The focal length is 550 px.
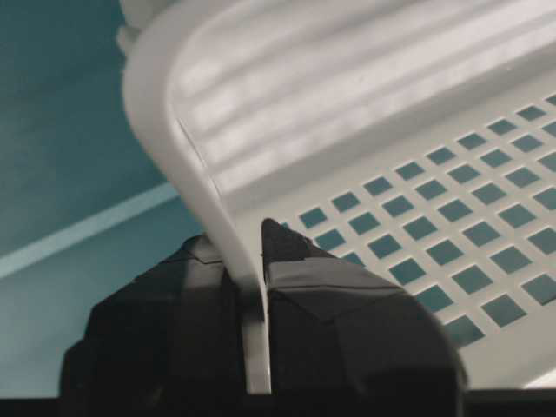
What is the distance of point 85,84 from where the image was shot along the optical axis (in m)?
0.353

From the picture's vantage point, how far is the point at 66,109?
0.354 m

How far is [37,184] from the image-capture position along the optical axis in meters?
0.362

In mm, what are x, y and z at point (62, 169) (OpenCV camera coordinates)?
(-136, -23, 365)

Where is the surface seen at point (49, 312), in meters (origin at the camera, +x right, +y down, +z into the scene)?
(-0.155, 0.076, 0.391)

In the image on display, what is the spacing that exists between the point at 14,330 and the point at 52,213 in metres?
0.090

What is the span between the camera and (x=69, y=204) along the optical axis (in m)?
0.373

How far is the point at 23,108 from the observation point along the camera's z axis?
34.5 centimetres

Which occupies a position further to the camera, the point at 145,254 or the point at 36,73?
the point at 145,254

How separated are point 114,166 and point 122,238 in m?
0.053

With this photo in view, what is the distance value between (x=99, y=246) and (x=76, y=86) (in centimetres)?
11.1

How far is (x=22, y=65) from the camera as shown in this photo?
0.336 m

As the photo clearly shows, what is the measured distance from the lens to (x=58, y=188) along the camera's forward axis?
367 mm

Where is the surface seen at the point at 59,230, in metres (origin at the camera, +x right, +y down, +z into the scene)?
(-0.142, 0.018, 0.376)

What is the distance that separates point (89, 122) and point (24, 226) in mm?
82

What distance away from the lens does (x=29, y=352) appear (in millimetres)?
395

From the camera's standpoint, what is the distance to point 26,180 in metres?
0.359

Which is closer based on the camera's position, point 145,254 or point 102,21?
point 102,21

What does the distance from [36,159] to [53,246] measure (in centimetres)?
6.2

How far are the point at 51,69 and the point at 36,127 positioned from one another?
38 mm
